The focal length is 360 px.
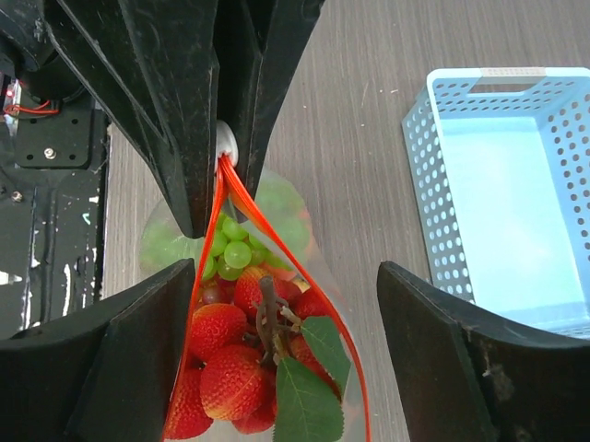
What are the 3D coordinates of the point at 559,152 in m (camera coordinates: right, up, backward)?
(0.333, 0.090, -0.444)

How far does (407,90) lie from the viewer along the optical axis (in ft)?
1.500

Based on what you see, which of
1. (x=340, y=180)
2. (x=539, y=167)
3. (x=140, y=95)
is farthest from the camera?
(x=539, y=167)

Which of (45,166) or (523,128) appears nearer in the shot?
(45,166)

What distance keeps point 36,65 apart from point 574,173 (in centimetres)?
56.8

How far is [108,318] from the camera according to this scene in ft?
0.288

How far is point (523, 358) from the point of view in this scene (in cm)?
5.5

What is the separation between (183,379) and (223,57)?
17.2 centimetres

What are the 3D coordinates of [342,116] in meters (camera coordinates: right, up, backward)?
(0.063, 0.131, -0.436)

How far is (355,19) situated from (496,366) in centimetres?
50.4

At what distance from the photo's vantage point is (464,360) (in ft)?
0.242

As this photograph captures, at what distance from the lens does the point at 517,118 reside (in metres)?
0.469

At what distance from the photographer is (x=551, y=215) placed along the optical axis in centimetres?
44.5

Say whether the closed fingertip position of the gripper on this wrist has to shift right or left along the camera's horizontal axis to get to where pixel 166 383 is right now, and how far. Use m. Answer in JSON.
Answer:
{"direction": "left", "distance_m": 0.037}

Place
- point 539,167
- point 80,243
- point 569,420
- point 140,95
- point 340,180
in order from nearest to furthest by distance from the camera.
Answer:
1. point 569,420
2. point 140,95
3. point 80,243
4. point 340,180
5. point 539,167

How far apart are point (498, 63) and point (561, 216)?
22.2 cm

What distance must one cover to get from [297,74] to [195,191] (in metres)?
0.375

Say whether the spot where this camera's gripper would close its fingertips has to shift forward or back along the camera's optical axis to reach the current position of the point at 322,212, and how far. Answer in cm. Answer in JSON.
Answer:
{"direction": "forward", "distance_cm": 25.6}

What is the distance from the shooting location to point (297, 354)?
0.192m

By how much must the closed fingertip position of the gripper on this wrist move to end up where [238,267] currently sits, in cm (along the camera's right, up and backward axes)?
(-3.2, -1.0, -8.7)

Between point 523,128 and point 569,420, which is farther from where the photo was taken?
point 523,128

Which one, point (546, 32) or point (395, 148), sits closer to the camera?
point (395, 148)

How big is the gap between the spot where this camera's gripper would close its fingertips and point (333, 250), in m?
0.254

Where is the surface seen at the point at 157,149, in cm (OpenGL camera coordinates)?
(-4.3, 2.4, -11.7)

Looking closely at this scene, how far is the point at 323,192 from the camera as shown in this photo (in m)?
0.411

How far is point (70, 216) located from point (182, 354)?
30.4 centimetres

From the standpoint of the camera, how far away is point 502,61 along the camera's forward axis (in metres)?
0.491
